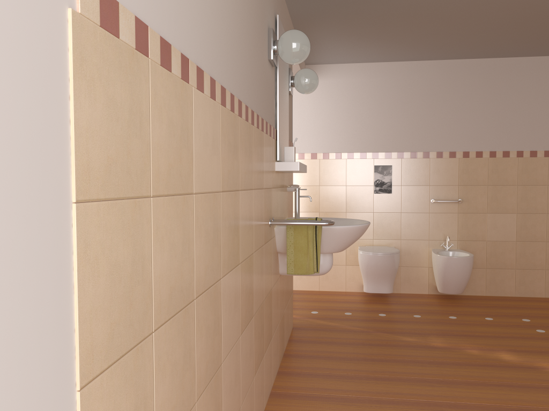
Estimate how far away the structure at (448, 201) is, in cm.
456.1
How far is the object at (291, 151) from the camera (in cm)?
275.3
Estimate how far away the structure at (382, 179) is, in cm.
467.4
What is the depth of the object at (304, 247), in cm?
252.7
